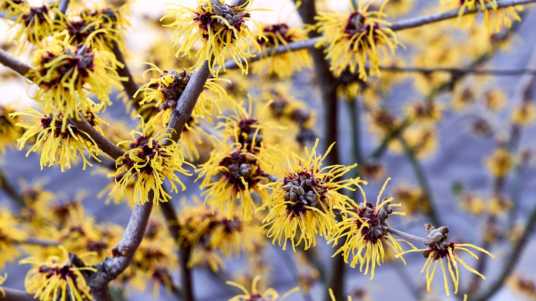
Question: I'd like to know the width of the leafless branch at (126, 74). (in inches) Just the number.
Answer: 0.2

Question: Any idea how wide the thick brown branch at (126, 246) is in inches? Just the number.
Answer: 0.3

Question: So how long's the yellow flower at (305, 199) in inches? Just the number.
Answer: 1.5

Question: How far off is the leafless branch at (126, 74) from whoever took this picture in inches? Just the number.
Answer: 7.8

